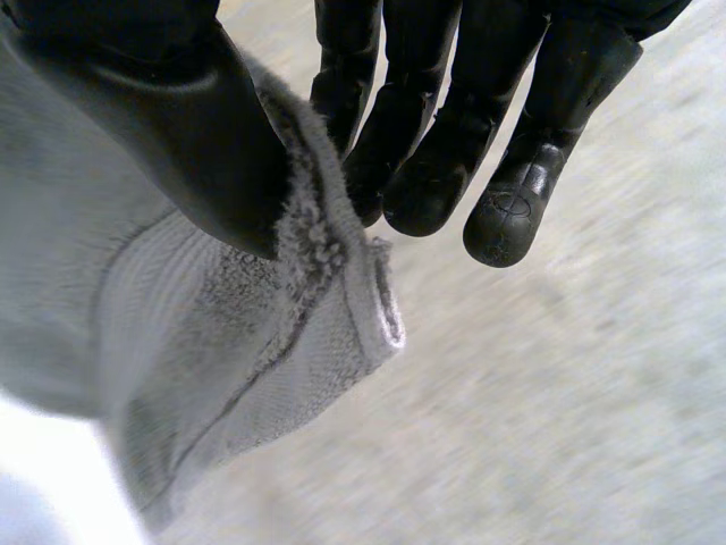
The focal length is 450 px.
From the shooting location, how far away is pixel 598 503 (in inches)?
18.91

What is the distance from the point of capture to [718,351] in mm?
495

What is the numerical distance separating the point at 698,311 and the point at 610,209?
150 millimetres

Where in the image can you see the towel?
(228, 342)

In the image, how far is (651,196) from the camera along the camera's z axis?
21.15 inches

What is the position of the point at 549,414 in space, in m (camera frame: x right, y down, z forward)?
(0.216, 0.166, 0.504)

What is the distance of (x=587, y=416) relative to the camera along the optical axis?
1.638 ft

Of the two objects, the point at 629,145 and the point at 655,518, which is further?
the point at 629,145

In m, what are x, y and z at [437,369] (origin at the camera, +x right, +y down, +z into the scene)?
(0.093, 0.119, 0.529)

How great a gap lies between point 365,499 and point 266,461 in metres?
0.12

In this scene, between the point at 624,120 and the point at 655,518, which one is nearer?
the point at 655,518

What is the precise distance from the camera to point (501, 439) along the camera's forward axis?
1.656 feet

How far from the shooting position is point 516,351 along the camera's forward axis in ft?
1.72

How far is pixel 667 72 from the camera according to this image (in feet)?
1.85

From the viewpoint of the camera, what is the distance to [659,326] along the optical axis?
50.8cm

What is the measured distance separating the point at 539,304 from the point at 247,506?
418 millimetres

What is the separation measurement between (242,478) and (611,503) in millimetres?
415
